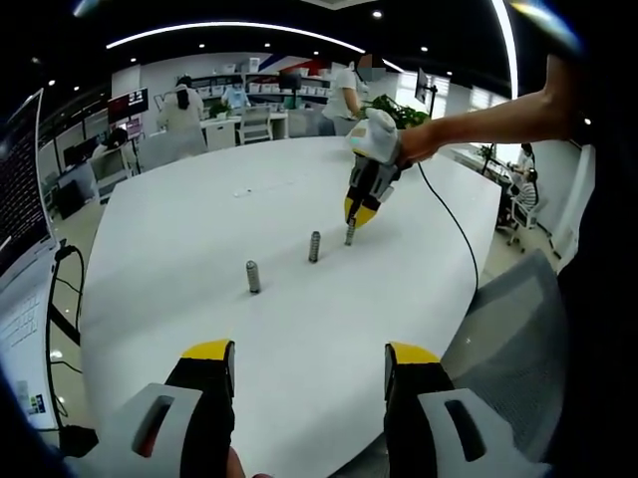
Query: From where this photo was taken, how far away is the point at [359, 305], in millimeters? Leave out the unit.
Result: 296
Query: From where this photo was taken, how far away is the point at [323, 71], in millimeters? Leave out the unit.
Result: 4415
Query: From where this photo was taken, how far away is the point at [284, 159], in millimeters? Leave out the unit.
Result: 806
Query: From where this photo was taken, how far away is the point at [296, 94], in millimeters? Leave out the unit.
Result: 3359
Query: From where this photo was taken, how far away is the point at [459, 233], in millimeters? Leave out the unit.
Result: 486
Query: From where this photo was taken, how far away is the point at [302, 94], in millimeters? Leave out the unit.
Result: 4524
